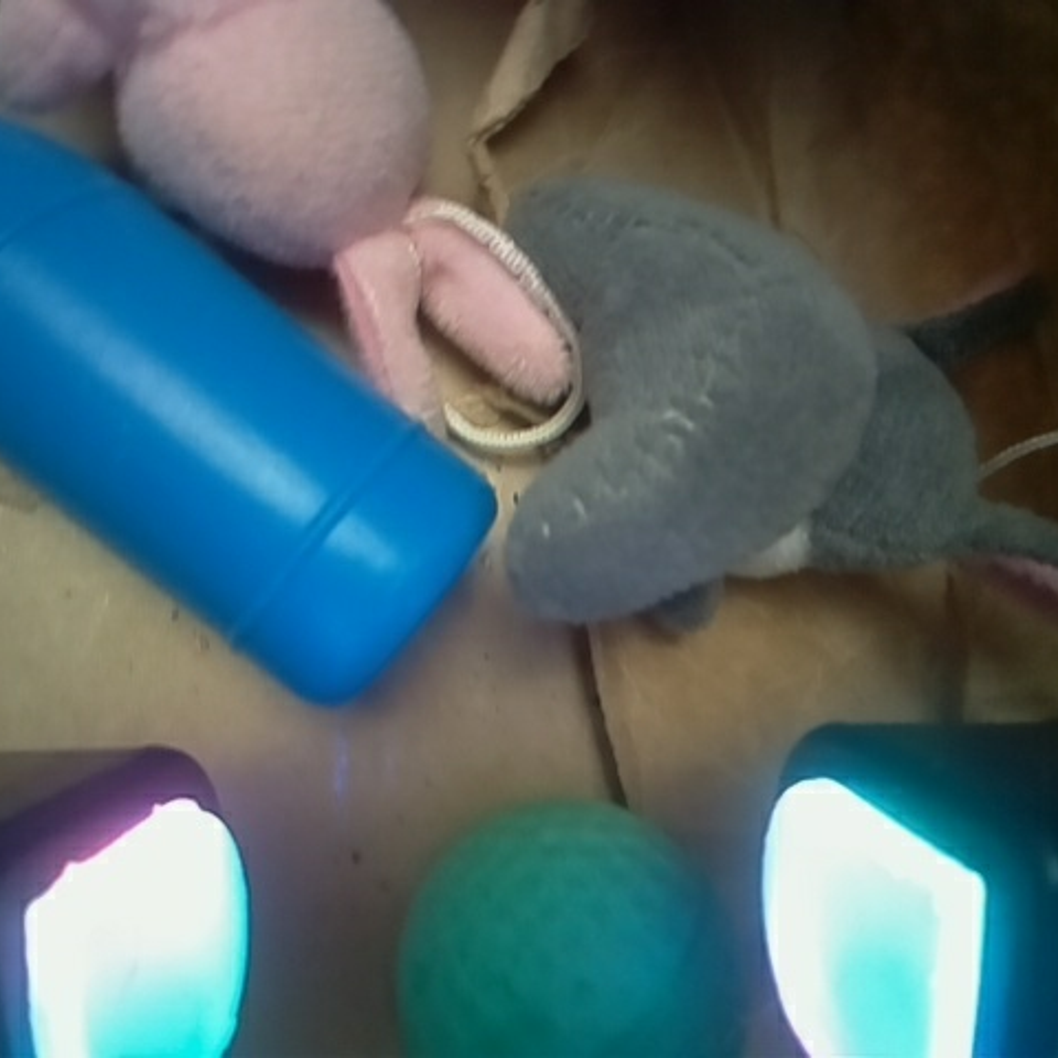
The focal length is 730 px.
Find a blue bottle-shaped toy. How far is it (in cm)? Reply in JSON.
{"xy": [137, 375], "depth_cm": 6.8}
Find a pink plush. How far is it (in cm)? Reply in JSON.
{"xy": [270, 111], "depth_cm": 7.2}
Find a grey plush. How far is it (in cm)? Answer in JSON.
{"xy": [732, 441], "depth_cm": 6.8}
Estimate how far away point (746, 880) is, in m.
0.101
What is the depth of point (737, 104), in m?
0.116
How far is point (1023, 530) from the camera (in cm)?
8.1
